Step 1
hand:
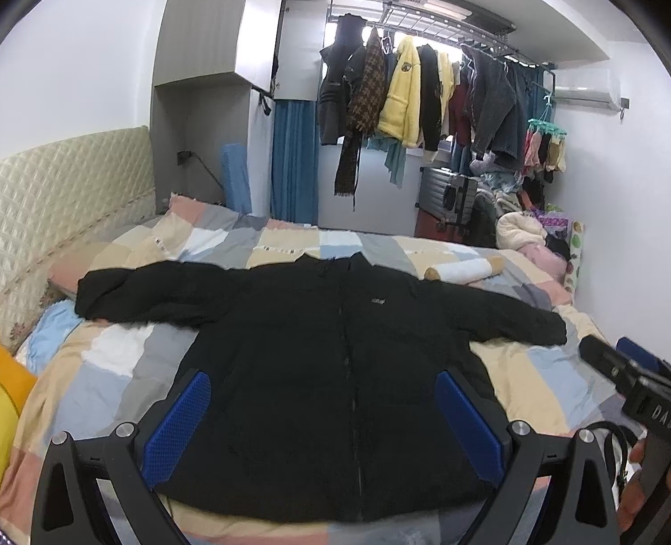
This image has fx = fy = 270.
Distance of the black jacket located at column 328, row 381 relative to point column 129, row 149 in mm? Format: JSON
{"answer_mm": 1254}
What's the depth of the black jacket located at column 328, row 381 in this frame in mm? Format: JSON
{"answer_mm": 415}
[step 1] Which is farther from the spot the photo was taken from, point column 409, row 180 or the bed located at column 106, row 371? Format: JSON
{"answer": "point column 409, row 180"}
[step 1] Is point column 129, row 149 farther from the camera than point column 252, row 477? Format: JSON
{"answer": true}
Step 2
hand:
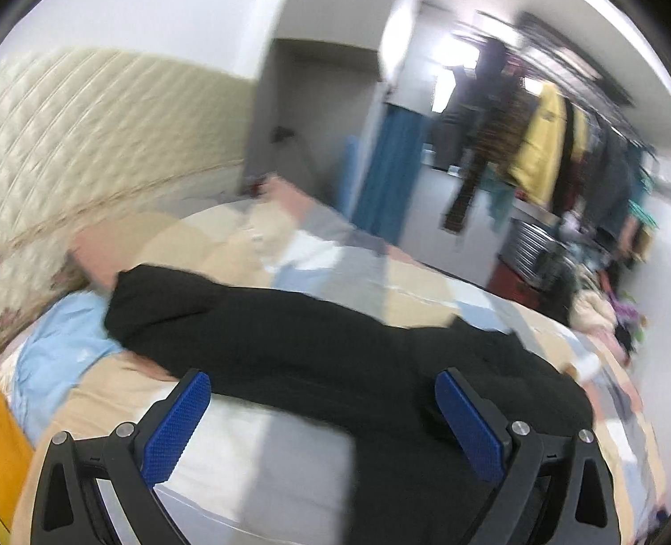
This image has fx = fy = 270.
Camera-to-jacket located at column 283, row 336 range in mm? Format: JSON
{"answer_mm": 356}
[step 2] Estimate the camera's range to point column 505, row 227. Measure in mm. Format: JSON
{"answer_mm": 2135}
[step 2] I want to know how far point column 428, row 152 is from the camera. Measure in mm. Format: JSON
{"answer_mm": 1924}
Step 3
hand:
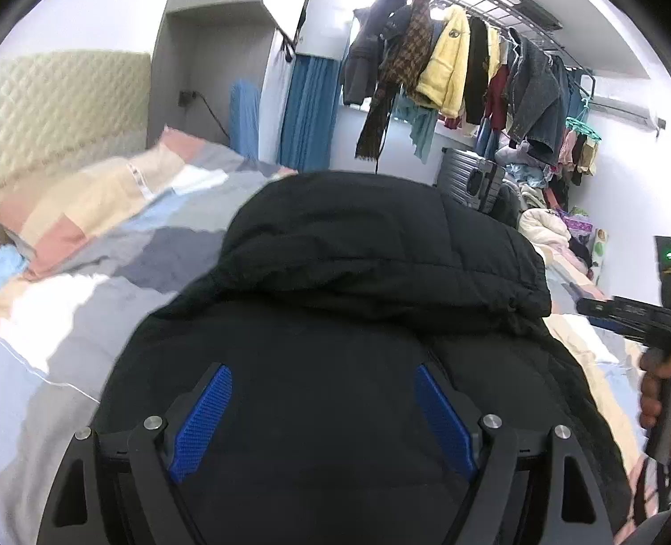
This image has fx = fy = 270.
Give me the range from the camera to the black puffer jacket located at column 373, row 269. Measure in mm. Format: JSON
{"answer_mm": 263}
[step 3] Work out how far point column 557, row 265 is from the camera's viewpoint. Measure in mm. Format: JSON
{"answer_mm": 810}
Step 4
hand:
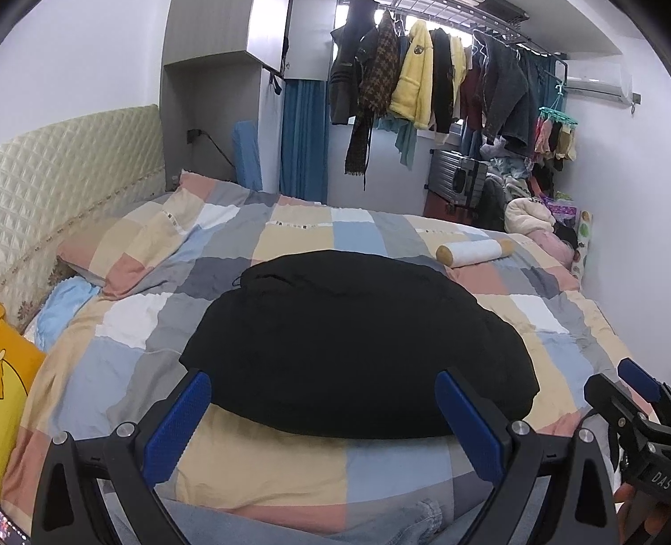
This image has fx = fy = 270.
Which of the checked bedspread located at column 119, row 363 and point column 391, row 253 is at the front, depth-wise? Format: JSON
{"answer": "checked bedspread located at column 119, row 363"}
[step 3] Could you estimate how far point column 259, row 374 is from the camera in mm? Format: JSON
{"answer_mm": 206}
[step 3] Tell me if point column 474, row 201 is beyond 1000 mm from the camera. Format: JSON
{"answer": true}
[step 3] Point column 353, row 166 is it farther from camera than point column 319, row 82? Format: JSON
{"answer": true}
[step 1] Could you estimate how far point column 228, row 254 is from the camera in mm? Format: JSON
{"answer_mm": 887}
